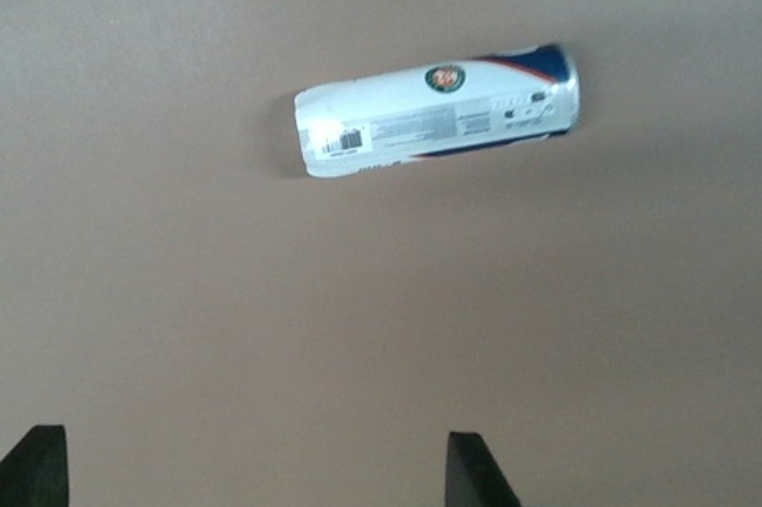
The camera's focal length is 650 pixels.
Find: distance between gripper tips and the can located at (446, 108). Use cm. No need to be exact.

38 cm.

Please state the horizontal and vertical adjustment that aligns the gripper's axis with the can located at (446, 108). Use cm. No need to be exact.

Right 12 cm; up 12 cm.

